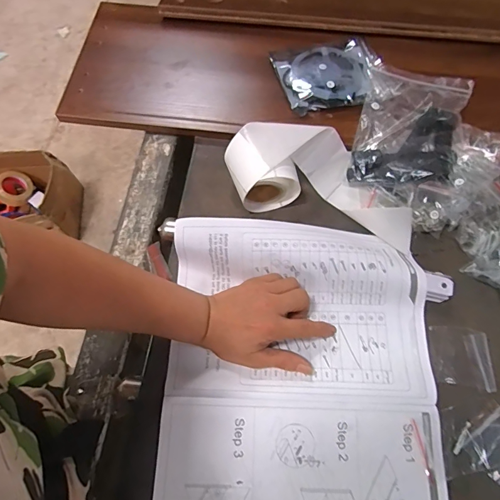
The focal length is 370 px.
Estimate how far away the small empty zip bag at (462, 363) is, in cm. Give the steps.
Endpoints: (430, 359), (491, 359)
Actual size ~ 6.5 cm
Apparent size = 491 - 430 = 61 px
Distance = focal length * actual size / apparent size = 370 * 6.5 / 61 = 39.4 cm
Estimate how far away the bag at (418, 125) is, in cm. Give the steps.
Endpoints: (410, 72), (385, 188)
Actual size ~ 15.2 cm
Apparent size = sqrt((410 - 385)**2 + (188 - 72)**2) = 119 px
Distance = focal length * actual size / apparent size = 370 * 15.2 / 119 = 47.3 cm
